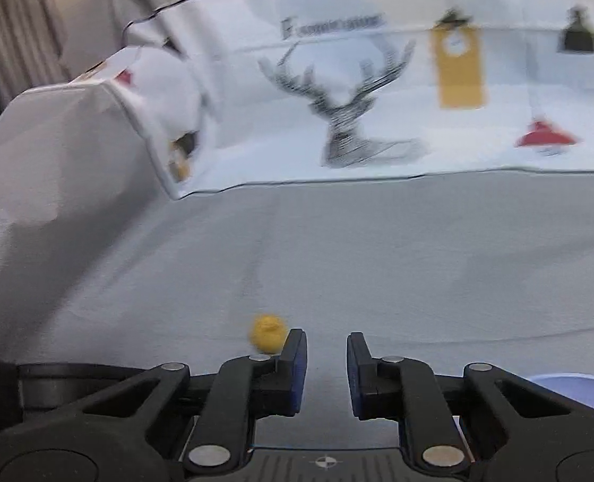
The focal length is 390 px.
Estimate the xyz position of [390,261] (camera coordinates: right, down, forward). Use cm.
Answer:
(7.7, 1.7, 32.3)

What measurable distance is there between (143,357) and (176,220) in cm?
18.1

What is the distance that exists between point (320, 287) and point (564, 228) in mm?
226

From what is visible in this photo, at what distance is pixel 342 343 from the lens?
27.3 centimetres

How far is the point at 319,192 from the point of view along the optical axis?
1.369 feet

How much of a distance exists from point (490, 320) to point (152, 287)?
289 mm

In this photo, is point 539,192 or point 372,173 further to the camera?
point 372,173

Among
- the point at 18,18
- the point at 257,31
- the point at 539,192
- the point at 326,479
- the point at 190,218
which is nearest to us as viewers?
the point at 326,479

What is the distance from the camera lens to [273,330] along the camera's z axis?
26.8 centimetres

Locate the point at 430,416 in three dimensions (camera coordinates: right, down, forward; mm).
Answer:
(25, 34, 69)

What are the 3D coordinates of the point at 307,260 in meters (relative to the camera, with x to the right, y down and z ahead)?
(0.009, 0.017, 0.344)

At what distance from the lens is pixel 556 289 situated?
0.848ft

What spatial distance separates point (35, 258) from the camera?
28.1 centimetres

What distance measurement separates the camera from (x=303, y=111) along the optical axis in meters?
0.51

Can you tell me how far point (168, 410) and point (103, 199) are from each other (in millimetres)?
335

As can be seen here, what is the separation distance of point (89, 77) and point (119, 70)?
0.09m

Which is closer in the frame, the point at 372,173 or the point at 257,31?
the point at 372,173

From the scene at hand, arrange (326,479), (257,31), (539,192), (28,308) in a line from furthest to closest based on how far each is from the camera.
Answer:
(257,31), (539,192), (28,308), (326,479)

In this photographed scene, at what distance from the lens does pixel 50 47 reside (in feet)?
2.49

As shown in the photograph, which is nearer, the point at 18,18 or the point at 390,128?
the point at 390,128

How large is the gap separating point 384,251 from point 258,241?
0.12m

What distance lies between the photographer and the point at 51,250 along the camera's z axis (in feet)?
0.98

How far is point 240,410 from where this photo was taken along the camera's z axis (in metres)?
0.07
